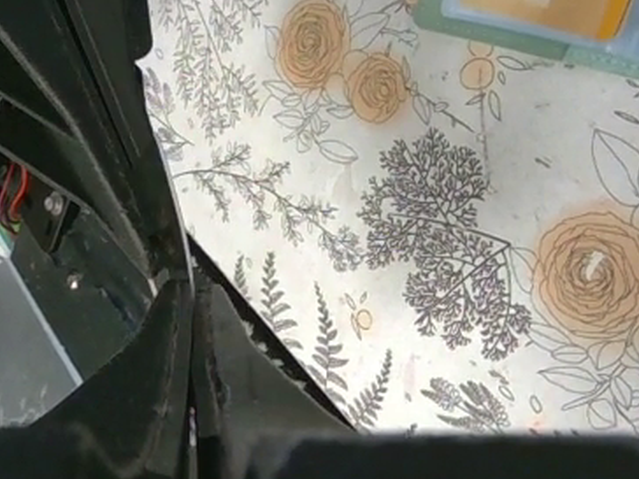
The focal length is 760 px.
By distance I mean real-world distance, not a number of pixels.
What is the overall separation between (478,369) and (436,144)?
8.0 centimetres

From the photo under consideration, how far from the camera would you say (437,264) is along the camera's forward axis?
0.284 m

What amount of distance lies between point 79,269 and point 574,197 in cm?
29.1

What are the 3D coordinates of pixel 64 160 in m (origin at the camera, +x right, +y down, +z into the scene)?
(-0.069, -0.021, 0.196)

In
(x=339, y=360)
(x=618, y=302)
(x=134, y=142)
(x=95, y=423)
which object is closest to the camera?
(x=95, y=423)

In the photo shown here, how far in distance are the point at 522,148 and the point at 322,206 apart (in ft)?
0.291

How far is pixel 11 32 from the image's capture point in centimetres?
16.1

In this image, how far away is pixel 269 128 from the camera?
0.338 metres

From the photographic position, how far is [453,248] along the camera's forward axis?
27.9 centimetres

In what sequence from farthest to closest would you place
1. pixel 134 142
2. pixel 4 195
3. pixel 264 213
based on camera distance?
pixel 4 195
pixel 264 213
pixel 134 142

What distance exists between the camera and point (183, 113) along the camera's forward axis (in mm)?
378

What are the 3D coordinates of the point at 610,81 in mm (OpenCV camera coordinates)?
(86, -48, 243)

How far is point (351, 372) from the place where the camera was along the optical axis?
31.1 centimetres

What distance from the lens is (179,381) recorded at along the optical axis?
0.301 feet

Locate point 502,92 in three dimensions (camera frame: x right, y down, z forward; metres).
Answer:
(0.060, -0.050, 0.266)

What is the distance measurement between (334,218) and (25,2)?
17.5 cm

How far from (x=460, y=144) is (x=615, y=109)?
0.171 ft

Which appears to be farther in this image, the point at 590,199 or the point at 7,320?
the point at 7,320

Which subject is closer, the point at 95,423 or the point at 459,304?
the point at 95,423

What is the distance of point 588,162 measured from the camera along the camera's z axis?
9.74 inches

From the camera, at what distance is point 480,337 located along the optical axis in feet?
0.898

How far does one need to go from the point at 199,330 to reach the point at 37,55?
3.32 inches

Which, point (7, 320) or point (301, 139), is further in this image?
point (7, 320)
